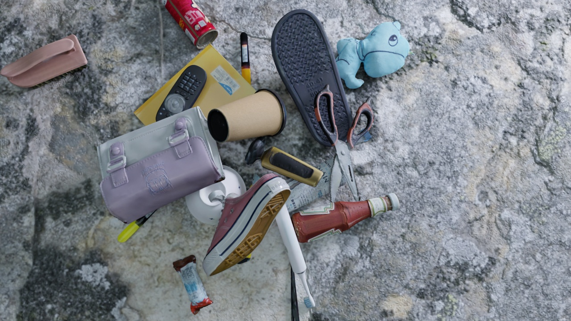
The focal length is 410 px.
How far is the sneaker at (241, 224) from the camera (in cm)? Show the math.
Opposite edges: (272, 173), (209, 275)
Physical size across the view ≈ 20.9 cm
Size in the image = √((272 − 209)² + (275 − 173)²) = 120 px
Depth = focal length × physical size / size in the image = 410 × 20.9 / 120 = 71.4 cm
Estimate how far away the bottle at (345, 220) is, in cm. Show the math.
Opposite edges: (294, 229), (398, 198)
Physical size across the view ≈ 20.6 cm
Size in the image = √((398 − 294)² + (229 − 198)²) = 109 px
Depth = focal length × physical size / size in the image = 410 × 20.6 / 109 = 77.5 cm
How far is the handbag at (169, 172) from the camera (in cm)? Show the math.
Opposite edges: (100, 190), (215, 141)
Physical size across the view ≈ 22.0 cm
Size in the image = √((215 − 100)² + (190 − 141)²) = 125 px
Depth = focal length × physical size / size in the image = 410 × 22.0 / 125 = 72.2 cm
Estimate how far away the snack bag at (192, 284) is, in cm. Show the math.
Opposite edges: (178, 259), (198, 312)
Physical size across the view ≈ 10.4 cm
Size in the image = √((198 − 178)² + (312 − 259)²) = 57 px
Depth = focal length × physical size / size in the image = 410 × 10.4 / 57 = 74.8 cm
